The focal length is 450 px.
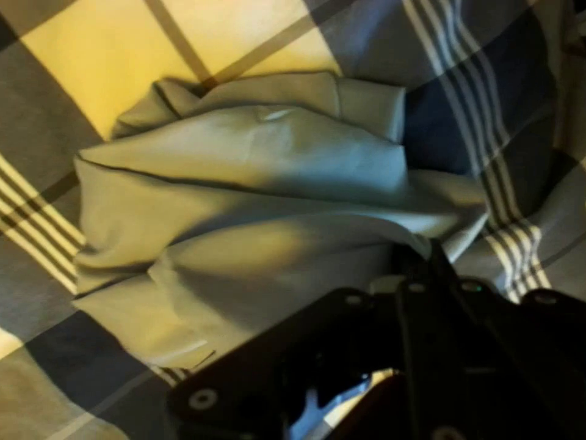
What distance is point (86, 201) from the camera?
30.3 cm

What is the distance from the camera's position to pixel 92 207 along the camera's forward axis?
30.2 cm

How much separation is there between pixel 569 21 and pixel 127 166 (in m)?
0.327

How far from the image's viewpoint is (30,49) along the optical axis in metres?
0.282

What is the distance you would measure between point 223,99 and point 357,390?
21.7cm

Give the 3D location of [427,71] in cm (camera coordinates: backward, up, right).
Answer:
(-30.6, 10.3, 9.4)

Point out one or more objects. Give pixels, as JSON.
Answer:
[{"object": "grey cloth", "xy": [257, 184]}]

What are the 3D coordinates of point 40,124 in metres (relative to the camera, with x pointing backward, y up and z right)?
(-0.299, 0.060, -0.158)

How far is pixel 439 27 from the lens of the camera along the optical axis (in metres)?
0.295

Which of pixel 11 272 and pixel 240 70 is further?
pixel 11 272

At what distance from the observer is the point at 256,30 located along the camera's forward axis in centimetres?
29.0

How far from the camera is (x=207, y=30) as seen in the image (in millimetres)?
287

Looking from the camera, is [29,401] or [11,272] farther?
[29,401]

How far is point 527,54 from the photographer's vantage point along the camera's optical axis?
0.308 m

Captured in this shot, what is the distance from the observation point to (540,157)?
337 millimetres

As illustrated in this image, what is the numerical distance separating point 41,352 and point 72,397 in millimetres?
46

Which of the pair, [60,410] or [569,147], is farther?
[60,410]

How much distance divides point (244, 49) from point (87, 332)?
0.795ft
